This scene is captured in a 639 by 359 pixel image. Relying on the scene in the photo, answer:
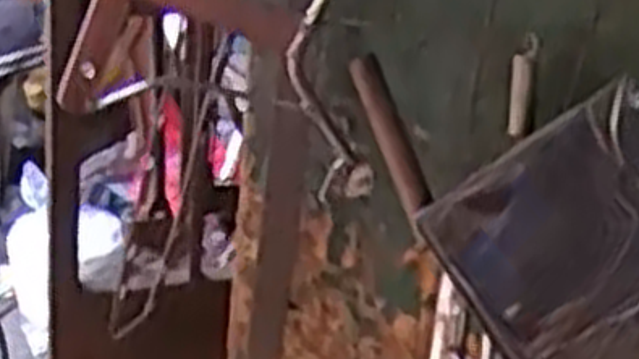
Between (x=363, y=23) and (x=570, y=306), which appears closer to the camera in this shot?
(x=570, y=306)

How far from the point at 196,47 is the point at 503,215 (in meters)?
0.362

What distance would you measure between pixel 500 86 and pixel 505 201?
0.401 feet

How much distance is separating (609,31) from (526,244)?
0.504 feet

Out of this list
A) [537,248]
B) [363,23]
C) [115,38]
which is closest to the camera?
[537,248]

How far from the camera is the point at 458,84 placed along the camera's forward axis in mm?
816

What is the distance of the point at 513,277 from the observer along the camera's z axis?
2.361 ft

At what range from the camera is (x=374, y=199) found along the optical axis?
2.863ft

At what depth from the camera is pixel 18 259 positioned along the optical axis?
2.786 metres

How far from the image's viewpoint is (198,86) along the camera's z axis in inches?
39.98

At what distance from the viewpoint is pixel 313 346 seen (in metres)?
0.935

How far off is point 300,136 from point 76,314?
38.3 centimetres

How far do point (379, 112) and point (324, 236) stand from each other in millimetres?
174

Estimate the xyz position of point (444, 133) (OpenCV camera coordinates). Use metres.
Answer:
(0.079, -0.029, 0.834)

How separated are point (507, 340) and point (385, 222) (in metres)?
0.166

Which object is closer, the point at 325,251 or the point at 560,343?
the point at 560,343

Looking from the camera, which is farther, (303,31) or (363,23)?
(363,23)

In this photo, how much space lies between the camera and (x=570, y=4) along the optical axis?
81.4cm

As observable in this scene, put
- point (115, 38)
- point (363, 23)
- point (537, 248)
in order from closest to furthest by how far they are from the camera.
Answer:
point (537, 248) → point (363, 23) → point (115, 38)

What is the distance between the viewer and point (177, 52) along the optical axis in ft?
3.258

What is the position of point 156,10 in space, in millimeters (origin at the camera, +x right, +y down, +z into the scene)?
(-123, -127, 967)

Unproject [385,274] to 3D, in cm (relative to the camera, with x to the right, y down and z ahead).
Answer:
(4.5, 6.5, 89.8)

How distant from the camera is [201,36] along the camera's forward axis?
994 mm
